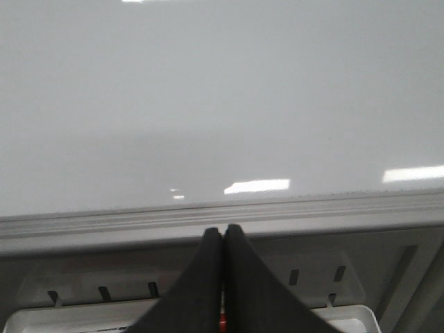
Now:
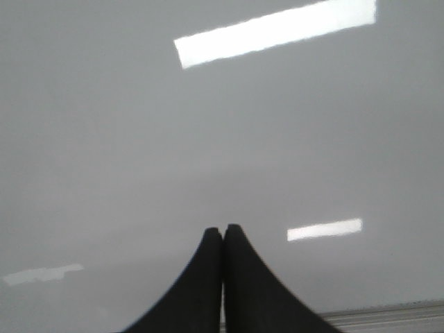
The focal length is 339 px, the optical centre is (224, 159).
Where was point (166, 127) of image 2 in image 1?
out of view
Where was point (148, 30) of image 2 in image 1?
out of view
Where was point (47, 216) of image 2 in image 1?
out of view
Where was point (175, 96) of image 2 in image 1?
out of view
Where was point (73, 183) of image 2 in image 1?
out of view
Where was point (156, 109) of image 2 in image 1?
out of view
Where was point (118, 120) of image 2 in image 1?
out of view
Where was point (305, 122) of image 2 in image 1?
out of view
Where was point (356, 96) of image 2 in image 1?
out of view
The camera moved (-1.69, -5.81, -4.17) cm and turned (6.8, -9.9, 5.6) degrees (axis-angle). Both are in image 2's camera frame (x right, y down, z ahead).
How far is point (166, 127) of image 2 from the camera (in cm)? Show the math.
Match in image 1: out of view, so can't triangulate
Depth: about 26.2 cm
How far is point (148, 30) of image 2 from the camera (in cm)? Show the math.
Match in image 1: out of view, so can't triangulate
Depth: about 26.9 cm
